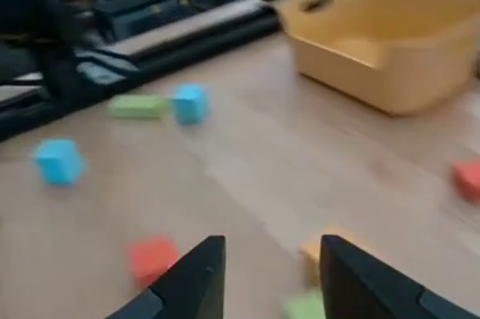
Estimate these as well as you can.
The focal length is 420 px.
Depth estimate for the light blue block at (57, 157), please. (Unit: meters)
0.388m.
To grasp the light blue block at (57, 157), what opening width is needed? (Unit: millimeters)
38mm.
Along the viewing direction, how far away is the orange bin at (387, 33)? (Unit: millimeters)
517mm.
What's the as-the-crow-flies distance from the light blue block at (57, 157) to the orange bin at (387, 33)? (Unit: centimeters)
40.6cm.
